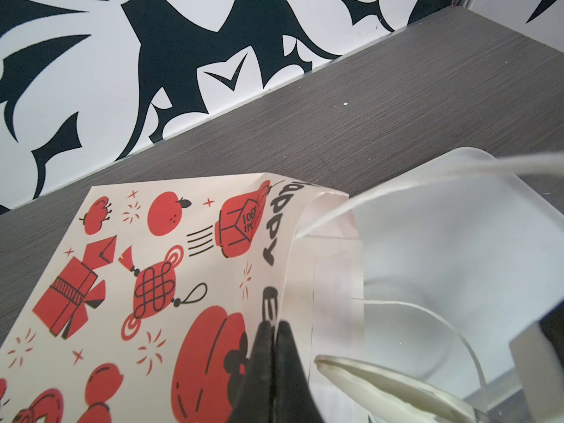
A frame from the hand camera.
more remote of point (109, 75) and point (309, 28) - Point (309, 28)
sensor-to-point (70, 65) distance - 0.30 m
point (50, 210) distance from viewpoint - 0.36 m
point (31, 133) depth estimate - 0.33 m
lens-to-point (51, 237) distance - 0.34 m
